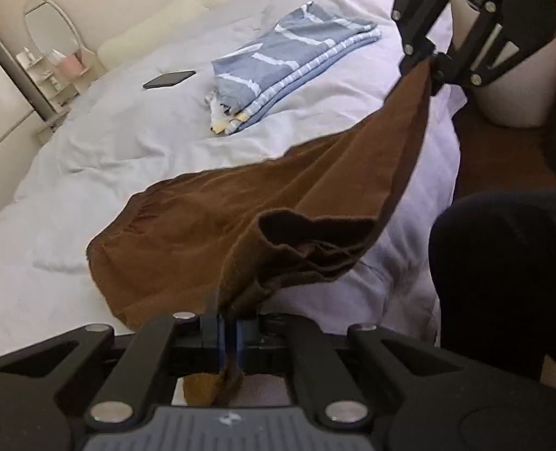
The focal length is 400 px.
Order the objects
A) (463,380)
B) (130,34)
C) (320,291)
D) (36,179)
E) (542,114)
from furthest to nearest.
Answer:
(130,34)
(36,179)
(542,114)
(320,291)
(463,380)

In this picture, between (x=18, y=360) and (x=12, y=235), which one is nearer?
(x=18, y=360)

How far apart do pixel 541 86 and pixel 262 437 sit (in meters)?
1.203

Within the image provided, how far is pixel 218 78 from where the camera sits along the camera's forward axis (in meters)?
0.755

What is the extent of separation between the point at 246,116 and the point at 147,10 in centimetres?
147.5

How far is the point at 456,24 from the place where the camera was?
0.901 metres

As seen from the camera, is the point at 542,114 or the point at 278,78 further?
the point at 542,114

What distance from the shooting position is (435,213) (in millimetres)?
528

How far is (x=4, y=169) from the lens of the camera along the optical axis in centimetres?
206.6

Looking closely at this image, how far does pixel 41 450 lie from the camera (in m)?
0.045

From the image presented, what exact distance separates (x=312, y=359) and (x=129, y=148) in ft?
2.836

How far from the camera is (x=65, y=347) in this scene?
7.7 cm

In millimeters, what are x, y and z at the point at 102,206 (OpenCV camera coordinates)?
(-347, -35, 729)

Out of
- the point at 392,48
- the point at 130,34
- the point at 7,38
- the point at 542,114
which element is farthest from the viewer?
the point at 7,38

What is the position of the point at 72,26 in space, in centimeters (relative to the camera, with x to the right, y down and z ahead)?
(-116.2, -114.8, 182.7)

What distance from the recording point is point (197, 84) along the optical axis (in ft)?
2.791

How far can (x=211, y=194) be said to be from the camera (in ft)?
1.487

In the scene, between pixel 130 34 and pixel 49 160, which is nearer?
pixel 49 160

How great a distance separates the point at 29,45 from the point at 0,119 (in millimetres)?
536

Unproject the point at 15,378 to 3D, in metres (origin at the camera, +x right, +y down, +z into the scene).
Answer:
(-0.050, 0.031, 0.060)

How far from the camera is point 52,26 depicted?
1849mm

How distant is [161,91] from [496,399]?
946 millimetres

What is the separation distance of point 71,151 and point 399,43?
93.0 cm
